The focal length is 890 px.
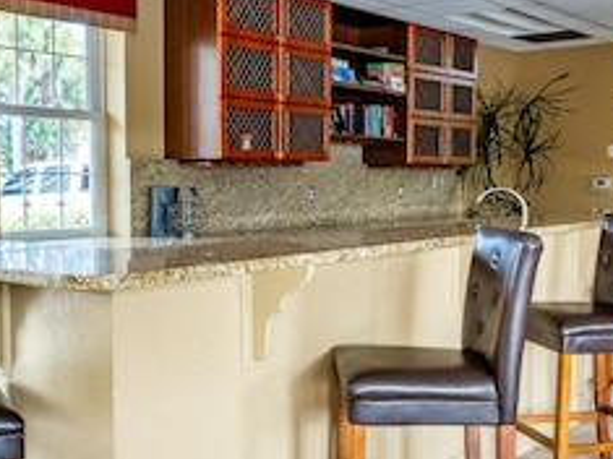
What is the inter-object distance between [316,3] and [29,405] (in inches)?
155

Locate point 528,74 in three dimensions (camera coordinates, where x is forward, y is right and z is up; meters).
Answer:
(8.63, 2.12, 1.49)

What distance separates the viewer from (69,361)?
2.13 meters

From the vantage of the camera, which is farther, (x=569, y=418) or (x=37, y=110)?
(x=37, y=110)

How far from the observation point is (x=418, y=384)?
225 cm

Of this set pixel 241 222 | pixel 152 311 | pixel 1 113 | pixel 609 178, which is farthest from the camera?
pixel 609 178

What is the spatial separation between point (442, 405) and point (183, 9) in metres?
3.41

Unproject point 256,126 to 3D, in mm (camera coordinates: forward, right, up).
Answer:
(5238, -297, 606)

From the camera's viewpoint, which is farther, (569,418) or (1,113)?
(1,113)

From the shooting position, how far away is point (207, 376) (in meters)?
2.27

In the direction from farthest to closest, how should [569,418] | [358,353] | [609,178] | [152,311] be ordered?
[609,178] > [569,418] > [358,353] > [152,311]

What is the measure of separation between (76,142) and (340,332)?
2653 millimetres

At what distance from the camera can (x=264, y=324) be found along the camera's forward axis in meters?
2.39

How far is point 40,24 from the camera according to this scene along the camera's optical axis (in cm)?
465

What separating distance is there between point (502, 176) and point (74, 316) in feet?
22.4

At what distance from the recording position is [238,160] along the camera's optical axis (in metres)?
5.20

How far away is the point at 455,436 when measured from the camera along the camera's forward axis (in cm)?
332

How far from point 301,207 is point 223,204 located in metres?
0.77

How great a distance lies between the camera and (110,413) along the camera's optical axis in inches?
80.4

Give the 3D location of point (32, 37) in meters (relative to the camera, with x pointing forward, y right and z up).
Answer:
(4.61, -1.43, 1.00)

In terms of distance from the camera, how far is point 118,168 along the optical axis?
4.93m

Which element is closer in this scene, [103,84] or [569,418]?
[569,418]

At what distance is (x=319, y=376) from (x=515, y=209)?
5.54 m
